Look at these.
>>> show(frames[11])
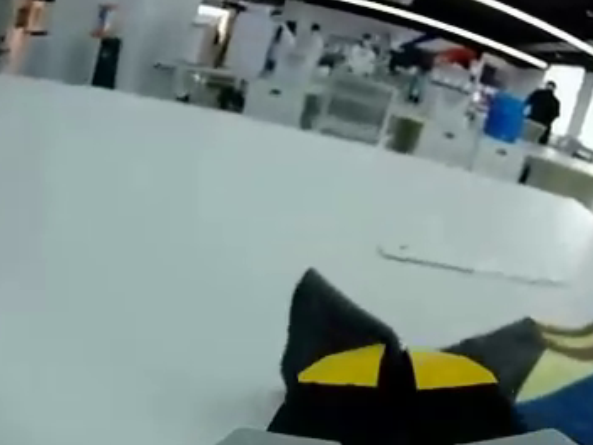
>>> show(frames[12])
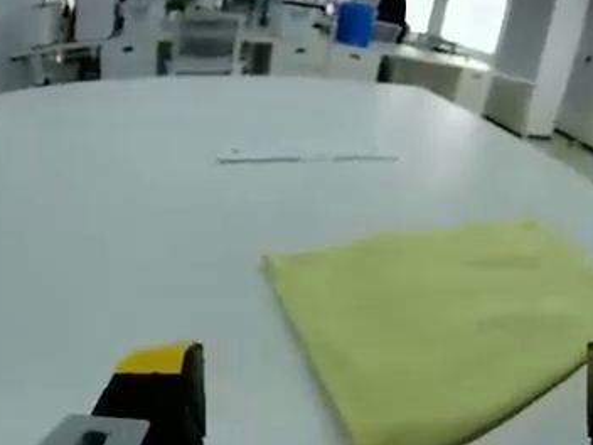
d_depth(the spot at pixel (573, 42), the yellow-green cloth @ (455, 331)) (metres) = 2.85
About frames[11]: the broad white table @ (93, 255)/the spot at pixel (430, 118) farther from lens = spot at pixel (430, 118)
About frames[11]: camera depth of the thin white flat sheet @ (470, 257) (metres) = 0.46
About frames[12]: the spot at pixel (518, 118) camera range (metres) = 3.54
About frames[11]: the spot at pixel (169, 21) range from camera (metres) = 2.44
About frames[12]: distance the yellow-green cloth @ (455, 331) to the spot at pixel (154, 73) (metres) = 2.32
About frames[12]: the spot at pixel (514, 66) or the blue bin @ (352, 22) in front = blue bin @ (352, 22)
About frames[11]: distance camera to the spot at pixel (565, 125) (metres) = 4.88
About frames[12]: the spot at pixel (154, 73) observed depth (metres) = 2.05
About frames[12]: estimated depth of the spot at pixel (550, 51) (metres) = 3.14
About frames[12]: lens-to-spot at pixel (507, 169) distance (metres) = 0.59
